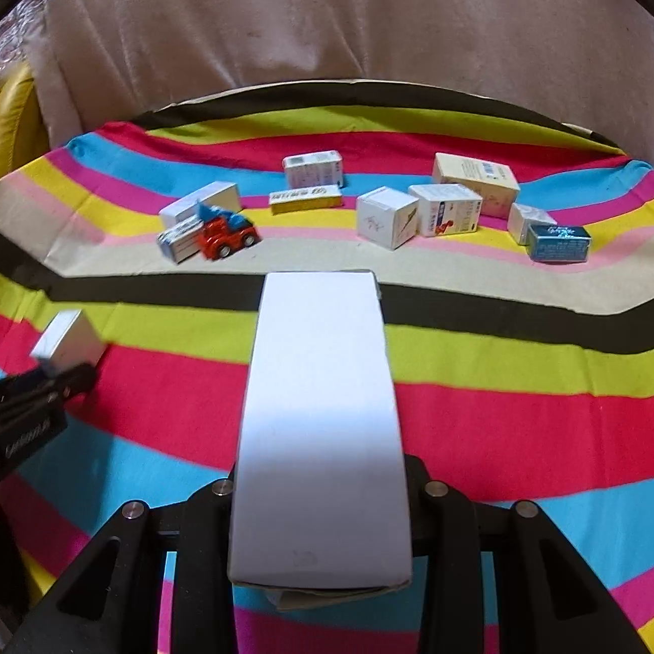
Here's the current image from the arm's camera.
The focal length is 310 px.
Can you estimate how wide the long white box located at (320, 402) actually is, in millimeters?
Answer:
40 mm.
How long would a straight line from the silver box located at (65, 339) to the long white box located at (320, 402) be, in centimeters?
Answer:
18.9 cm.
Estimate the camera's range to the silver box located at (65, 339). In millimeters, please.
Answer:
152 mm.
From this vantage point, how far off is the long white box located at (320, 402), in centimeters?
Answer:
7.6 cm.
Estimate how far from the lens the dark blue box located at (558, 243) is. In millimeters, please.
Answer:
228 mm.
